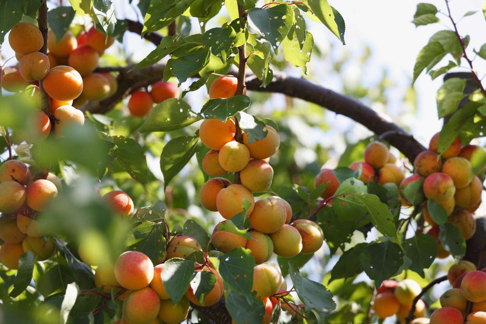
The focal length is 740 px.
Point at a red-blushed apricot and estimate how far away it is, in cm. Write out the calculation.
Pixel: (133, 270)
Edge pixels: (118, 257), (157, 297)
Span in the image = sqrt((157 - 118)^2 + (297 - 257)^2) = 56 px
Real span ≈ 5.3 cm
Depth = focal length * real span / span in the image = 740 * 5.3 / 56 = 70.0 cm
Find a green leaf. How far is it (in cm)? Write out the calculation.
Pixel: (170, 116)
Edge pixels: (142, 125), (199, 114)
Span in the image = sqrt((199 - 142)^2 + (125 - 114)^2) = 58 px
Real span ≈ 6.7 cm
Depth = focal length * real span / span in the image = 740 * 6.7 / 58 = 85.5 cm
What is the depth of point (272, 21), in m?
0.71
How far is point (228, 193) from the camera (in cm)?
76.4
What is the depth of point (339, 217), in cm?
94.1
